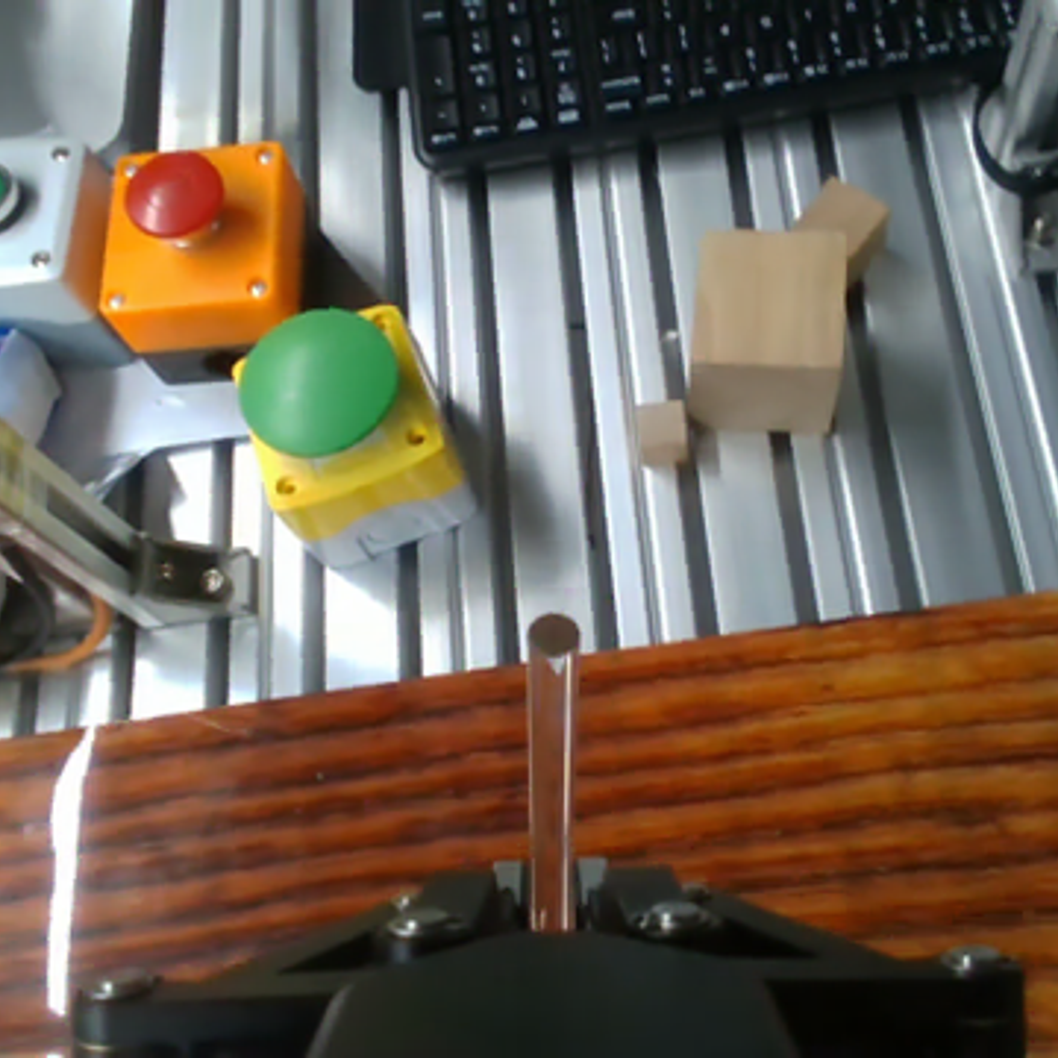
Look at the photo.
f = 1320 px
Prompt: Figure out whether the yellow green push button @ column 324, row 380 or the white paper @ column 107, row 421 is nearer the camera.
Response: The yellow green push button is nearer the lens.

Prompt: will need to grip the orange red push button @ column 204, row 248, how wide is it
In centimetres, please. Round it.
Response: 8 cm, roughly.

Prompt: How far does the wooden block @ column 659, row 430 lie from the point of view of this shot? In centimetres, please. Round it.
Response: Approximately 53 cm.

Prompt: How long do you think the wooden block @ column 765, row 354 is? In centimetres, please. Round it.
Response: It measures roughly 8 cm.

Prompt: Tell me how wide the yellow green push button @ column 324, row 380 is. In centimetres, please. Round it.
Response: I'd say 6 cm.

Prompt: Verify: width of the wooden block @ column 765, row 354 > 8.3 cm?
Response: no

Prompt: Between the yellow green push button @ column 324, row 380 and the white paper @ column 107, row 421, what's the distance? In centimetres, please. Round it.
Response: Somewhere around 16 cm.

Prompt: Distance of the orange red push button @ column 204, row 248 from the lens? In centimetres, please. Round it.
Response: It's 53 cm away.

